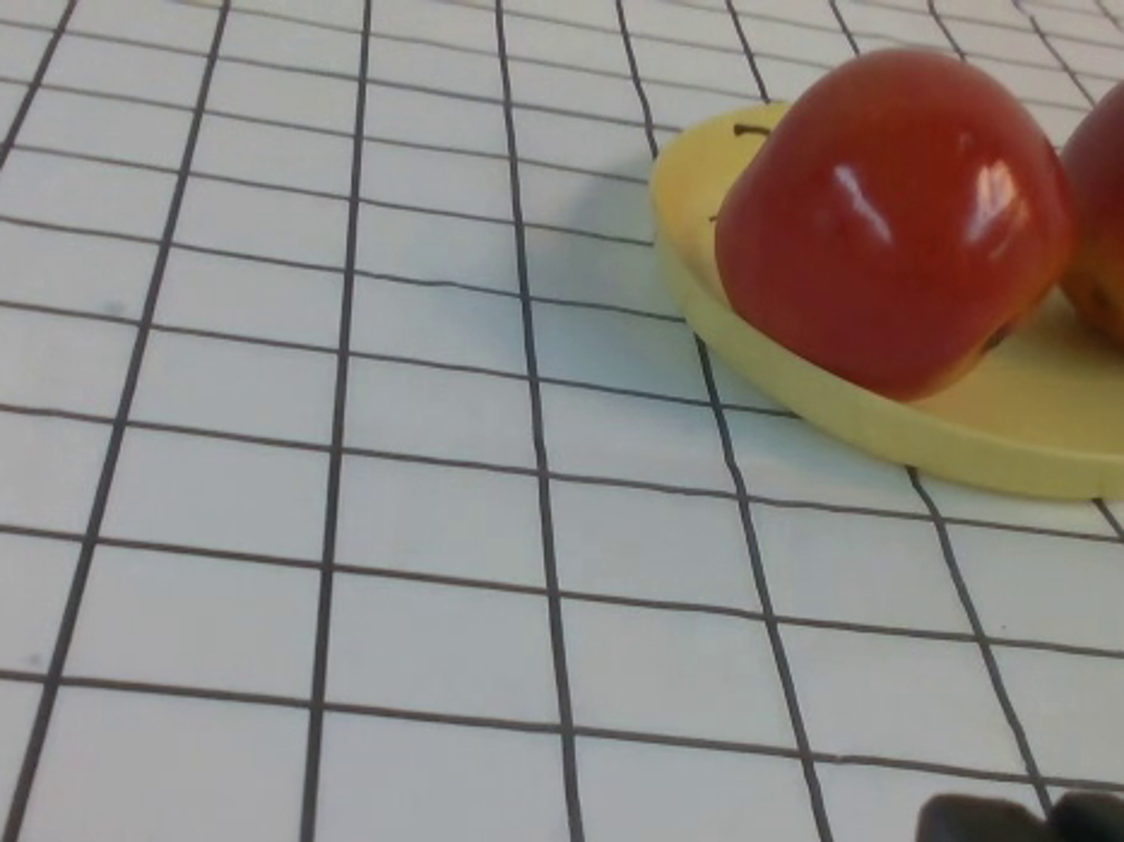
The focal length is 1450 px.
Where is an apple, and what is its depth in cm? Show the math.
Location: (896, 227)
Endpoints: (785, 115), (1003, 333)
Size in pixels = sqrt((1003 - 785)^2 + (333 - 115)^2) = 308 px
Real size ≈ 7.3 cm
Distance = focal length * real size / size in pixels = 1450 * 7.3 / 308 = 34.4 cm
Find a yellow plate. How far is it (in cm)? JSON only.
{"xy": [1060, 414], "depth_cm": 38.9}
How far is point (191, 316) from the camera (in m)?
0.360
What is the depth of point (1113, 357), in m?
0.412
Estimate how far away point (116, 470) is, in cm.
31.2
